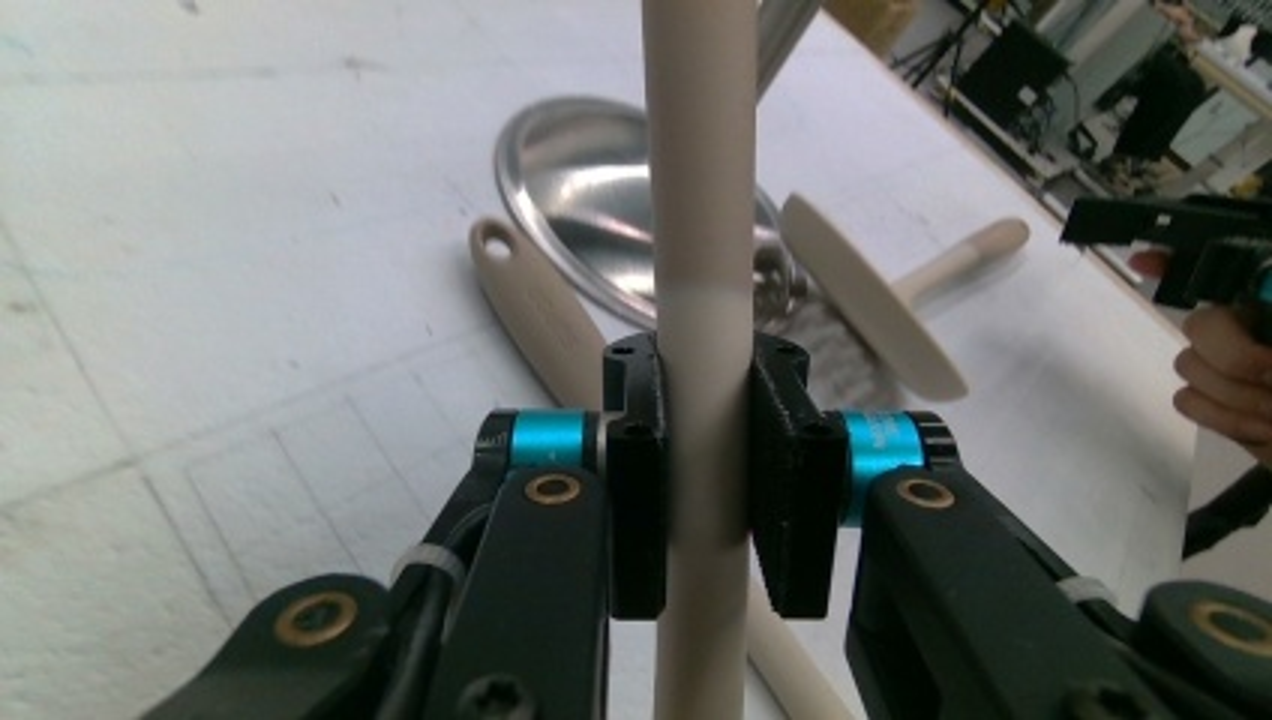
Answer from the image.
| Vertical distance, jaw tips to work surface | 0.078 meters. |
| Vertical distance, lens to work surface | 0.155 meters. |
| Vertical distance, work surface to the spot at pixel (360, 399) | 0.000 meters. |
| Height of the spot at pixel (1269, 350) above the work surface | 0.084 meters. |
